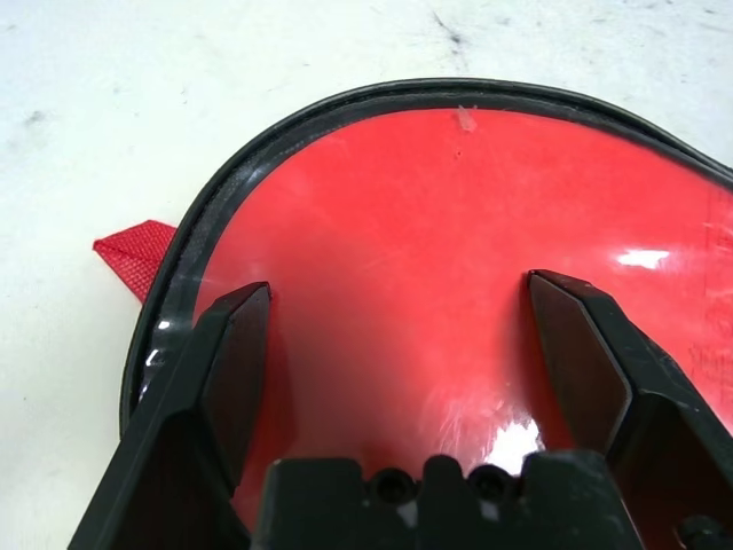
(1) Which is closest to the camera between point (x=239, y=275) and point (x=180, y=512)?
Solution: point (x=180, y=512)
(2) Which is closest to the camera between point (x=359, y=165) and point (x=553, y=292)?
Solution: point (x=553, y=292)
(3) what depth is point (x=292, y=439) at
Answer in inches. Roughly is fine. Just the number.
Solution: 4
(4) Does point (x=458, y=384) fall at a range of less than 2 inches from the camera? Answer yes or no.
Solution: No
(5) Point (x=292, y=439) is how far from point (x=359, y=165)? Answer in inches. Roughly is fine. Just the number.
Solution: 3
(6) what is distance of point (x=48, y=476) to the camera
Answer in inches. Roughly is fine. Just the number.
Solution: 4
